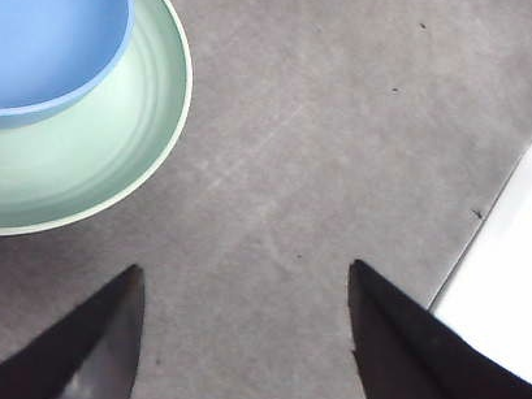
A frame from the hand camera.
L/R of the green plate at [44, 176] w.r.t. gripper: left
fingertip advance needed to reach the green plate: 16 centimetres
